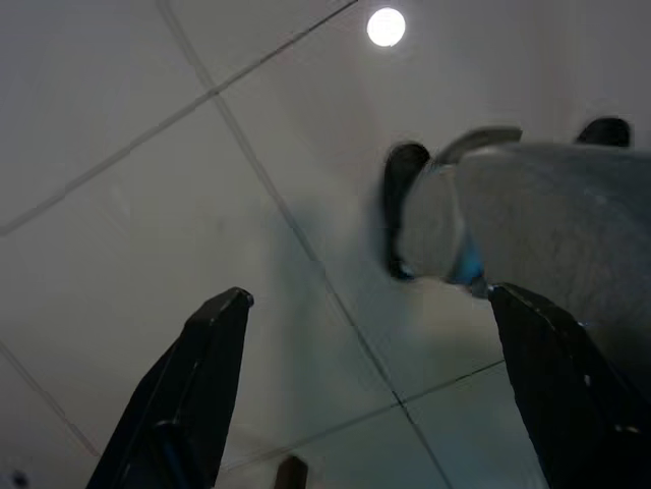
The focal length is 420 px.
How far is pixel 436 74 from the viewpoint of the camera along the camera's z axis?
547 millimetres

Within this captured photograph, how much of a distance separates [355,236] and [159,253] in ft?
0.96

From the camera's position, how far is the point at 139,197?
59.5cm

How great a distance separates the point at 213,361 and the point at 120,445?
22 millimetres

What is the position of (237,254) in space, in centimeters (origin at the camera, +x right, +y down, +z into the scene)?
(-13.7, 1.8, 61.5)

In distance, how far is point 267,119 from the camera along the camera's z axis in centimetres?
56.5

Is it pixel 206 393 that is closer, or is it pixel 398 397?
pixel 206 393

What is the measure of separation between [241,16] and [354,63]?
0.518 ft

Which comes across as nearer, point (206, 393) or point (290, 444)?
point (206, 393)

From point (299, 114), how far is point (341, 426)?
1.632ft

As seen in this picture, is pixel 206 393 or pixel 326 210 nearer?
pixel 206 393

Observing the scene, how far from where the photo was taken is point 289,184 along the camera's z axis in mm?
587

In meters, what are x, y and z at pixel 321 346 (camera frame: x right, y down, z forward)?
(-0.012, 0.164, 0.648)

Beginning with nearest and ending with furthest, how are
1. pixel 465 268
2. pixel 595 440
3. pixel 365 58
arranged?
pixel 595 440 → pixel 465 268 → pixel 365 58

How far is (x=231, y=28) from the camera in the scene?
537 mm

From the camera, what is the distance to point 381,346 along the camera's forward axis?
648 millimetres

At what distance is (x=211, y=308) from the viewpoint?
0.307 feet

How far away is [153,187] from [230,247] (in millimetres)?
137

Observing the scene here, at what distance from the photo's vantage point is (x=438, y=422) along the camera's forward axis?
0.69 m

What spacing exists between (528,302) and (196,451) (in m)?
0.07

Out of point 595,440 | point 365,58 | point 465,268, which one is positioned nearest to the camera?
point 595,440

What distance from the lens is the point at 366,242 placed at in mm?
609

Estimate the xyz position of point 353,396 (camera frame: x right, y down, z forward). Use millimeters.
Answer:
(38, 250, 670)
